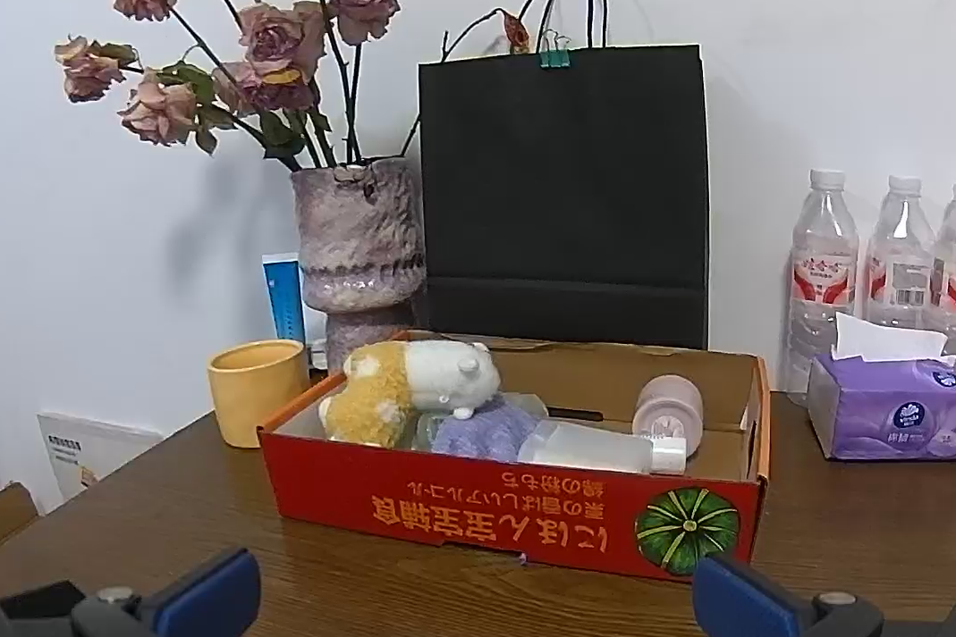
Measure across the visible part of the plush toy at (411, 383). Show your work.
True size ≈ 13.4 cm
Endpoints: (320, 418), (489, 354)
Size in pixels = √((489 - 320)² + (418 - 354)²) = 181 px
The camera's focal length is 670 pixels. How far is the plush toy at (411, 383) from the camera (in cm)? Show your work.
Depth = focal length × true size / size in pixels = 670 × 13.4 / 181 = 49.6 cm
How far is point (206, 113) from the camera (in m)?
0.565
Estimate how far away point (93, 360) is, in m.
1.059
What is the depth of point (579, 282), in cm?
56.3
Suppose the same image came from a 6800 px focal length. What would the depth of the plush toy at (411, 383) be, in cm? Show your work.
Depth = focal length × true size / size in pixels = 6800 × 13.4 / 181 = 503.4 cm
